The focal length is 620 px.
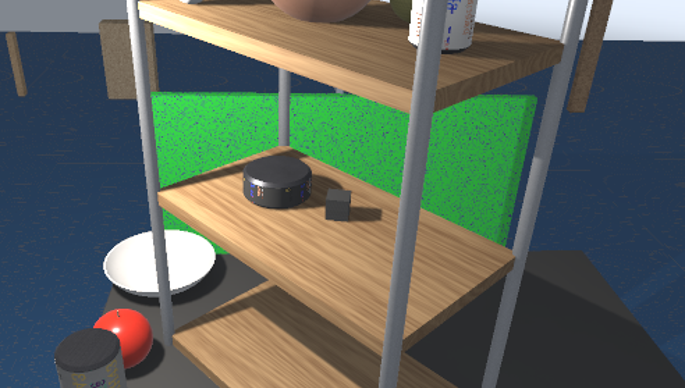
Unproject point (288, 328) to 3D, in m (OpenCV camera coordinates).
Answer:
(-0.078, 0.197, 0.903)

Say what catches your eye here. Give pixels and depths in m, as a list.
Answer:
- cube [337, 205]: 0.719 m
- can [277, 181]: 0.733 m
- bowl [141, 264]: 1.039 m

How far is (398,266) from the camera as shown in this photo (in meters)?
0.496

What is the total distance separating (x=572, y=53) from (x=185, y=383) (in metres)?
0.616

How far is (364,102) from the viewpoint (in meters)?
1.345

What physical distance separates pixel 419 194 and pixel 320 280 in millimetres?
198

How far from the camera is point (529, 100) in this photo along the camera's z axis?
1.386 m

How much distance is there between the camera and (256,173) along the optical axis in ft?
2.457

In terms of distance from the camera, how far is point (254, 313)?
928 millimetres

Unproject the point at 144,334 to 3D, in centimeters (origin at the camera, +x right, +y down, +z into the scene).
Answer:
(-26.5, 18.8, 81.7)

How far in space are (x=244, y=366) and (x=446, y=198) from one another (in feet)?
2.574

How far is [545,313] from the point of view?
100.0cm

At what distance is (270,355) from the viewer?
0.853m

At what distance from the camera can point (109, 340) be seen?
0.728 meters
